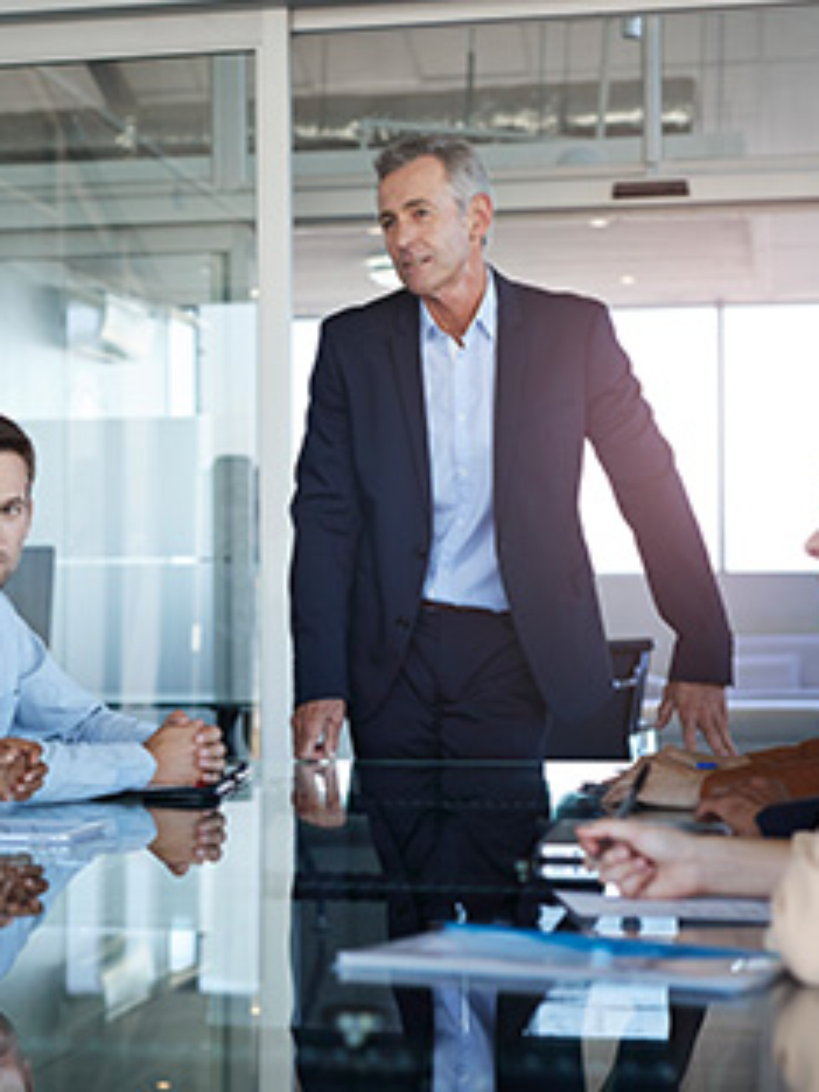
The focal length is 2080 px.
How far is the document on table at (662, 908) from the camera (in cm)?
175.5
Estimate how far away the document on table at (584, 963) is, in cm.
151.9
